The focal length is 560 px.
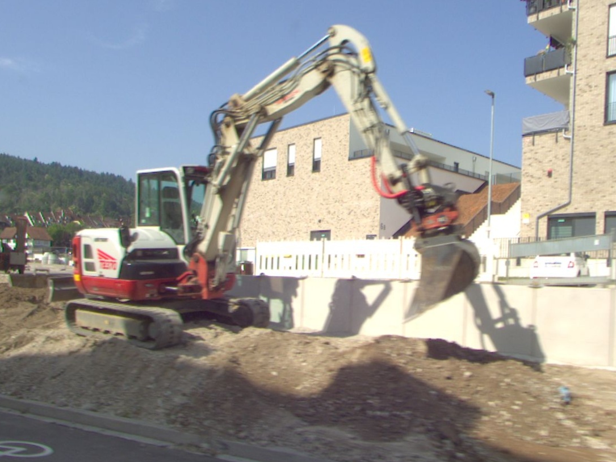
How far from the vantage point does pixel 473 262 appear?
6.03 meters

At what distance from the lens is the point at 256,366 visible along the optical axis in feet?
22.2

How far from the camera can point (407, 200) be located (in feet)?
21.4

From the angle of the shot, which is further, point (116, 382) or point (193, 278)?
point (193, 278)

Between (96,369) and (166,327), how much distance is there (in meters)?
1.02

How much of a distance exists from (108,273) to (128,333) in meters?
0.92

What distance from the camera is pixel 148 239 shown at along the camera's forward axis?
28.0ft

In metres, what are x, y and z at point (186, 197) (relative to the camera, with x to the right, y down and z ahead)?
(-1.86, -0.48, 8.80)

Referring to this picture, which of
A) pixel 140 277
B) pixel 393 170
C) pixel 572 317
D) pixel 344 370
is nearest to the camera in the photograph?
pixel 344 370

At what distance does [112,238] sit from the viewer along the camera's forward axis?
8321mm

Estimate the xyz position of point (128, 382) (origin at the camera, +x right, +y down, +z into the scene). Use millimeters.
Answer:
(-2217, 1808, 6914)

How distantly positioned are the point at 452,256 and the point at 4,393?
19.5 ft

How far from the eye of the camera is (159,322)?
7494 millimetres

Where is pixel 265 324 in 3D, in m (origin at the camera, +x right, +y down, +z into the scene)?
(-0.68, 1.45, 8.96)

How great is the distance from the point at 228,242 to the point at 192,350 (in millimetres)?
1535

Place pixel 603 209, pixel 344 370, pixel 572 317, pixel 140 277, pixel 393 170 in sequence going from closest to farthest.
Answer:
pixel 344 370, pixel 393 170, pixel 572 317, pixel 140 277, pixel 603 209

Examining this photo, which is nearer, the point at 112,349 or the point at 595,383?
the point at 595,383

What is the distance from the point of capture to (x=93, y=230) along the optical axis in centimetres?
870

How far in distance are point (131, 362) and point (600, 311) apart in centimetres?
618

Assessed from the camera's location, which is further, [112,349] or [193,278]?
[193,278]

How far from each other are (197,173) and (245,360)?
133 inches

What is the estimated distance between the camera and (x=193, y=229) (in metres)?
8.98

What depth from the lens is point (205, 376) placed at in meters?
6.46
